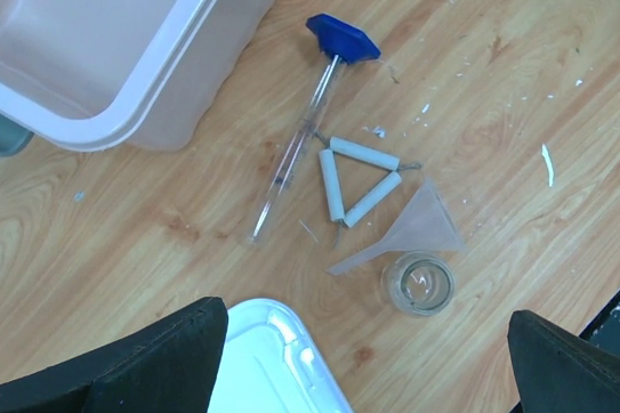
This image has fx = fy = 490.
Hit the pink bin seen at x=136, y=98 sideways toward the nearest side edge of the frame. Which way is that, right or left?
left
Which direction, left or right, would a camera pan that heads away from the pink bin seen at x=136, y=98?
right
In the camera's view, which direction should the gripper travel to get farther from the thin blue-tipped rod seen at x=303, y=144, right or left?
right
